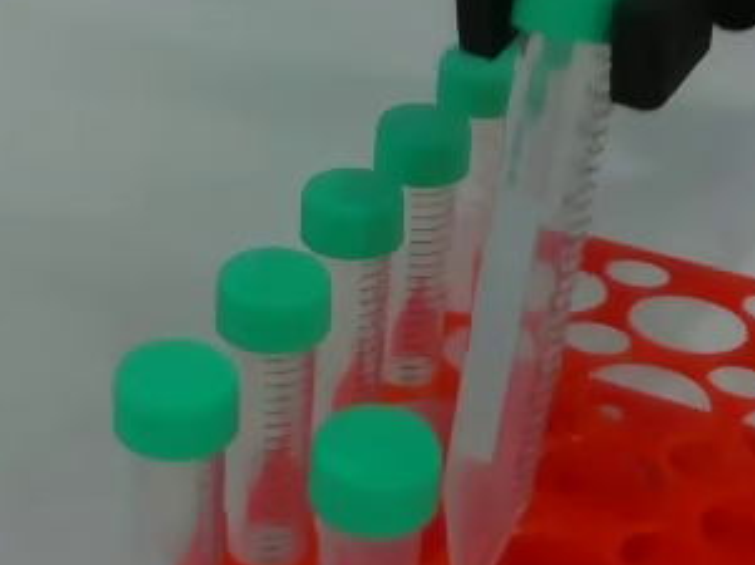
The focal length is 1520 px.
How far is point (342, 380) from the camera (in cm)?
32.4
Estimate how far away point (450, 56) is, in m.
0.356
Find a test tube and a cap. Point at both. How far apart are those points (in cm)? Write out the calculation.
Test tube: at (174, 382), depth ≈ 24.5 cm
Cap: at (374, 458), depth ≈ 23.1 cm
Difference across the image ≈ 3.3 cm
Depth difference = 24.5 - 23.1 = 1.4 cm
Distance = √(difference across the image² + depth difference²) = √(3.3² + 1.4²) = 3.6 cm
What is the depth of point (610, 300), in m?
0.394
